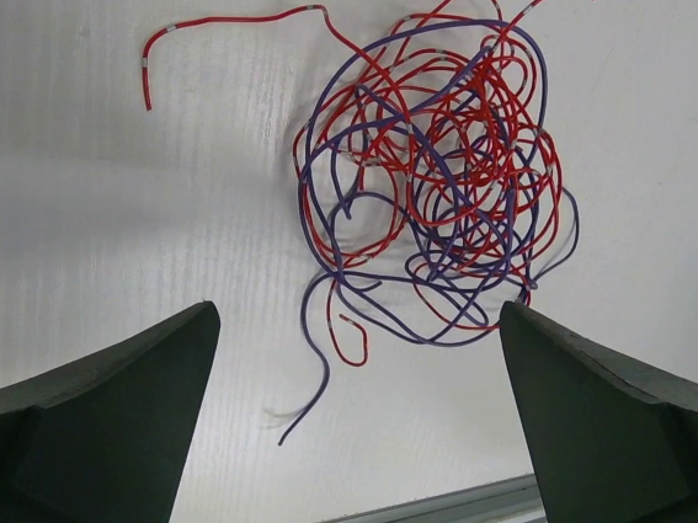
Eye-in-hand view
How far is the table at (90, 199) from where the picture was taken, in inches? Return JSON.
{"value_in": 6.7}
Estimate the camera's range to the spot at (57, 213). (in inches) Return JSON.
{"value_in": 6.6}
please estimate depth for the spot at (510, 308)
(in inches) Return JSON.
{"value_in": 5.6}
I need to know if the spot at (83, 433) is closer than 1 inch to the camera. Return JSON.
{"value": false}
Along the viewing direction, how far away is the spot at (104, 473), in inches? Return JSON.
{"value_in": 3.4}
Hey, which is nearer the camera, the spot at (547, 303) or the spot at (307, 84)? Return JSON.
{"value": "spot at (307, 84)"}
Does the gap between the lens and the spot at (308, 91) exceed 4 inches? Return JSON.
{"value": true}
